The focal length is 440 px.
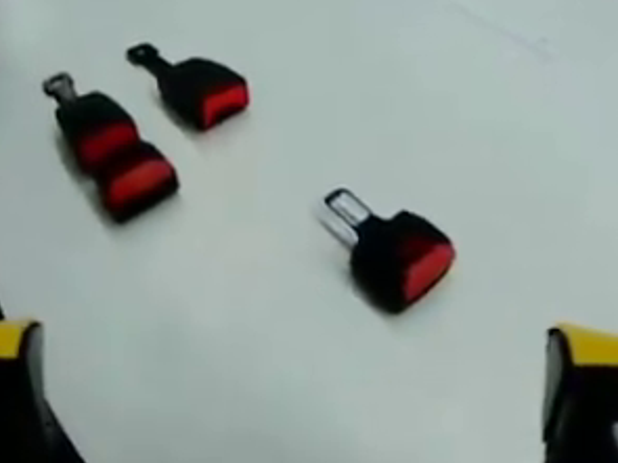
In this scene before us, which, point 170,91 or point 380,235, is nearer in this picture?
point 380,235

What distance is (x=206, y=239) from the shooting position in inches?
10.69

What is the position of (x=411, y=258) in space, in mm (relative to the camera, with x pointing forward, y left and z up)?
(240, -56, -16)

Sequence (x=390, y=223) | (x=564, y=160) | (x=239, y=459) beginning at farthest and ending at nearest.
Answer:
(x=564, y=160) → (x=390, y=223) → (x=239, y=459)

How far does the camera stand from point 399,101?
37.1cm

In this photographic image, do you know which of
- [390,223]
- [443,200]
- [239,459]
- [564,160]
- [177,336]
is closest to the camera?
[239,459]

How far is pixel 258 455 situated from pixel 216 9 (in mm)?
456

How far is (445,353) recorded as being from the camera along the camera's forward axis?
239 mm

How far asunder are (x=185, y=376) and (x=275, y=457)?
63 mm

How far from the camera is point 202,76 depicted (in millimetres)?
324

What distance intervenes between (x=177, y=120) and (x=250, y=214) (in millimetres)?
113

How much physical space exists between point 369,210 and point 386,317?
0.238 ft

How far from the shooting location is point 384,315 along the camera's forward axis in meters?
0.251

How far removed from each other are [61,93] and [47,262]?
0.596 feet

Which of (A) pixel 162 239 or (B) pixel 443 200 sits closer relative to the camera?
(A) pixel 162 239

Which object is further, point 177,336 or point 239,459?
point 177,336

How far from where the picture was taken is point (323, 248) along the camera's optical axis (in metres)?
0.276

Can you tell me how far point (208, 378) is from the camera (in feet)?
0.725

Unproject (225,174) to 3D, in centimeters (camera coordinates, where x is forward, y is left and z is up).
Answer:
(30.5, 5.8, 3.9)

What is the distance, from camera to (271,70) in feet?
1.266

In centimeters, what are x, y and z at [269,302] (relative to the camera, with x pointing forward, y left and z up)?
(25.1, 2.2, -4.1)

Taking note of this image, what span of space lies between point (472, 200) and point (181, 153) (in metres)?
0.216

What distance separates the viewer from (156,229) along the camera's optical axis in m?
0.272
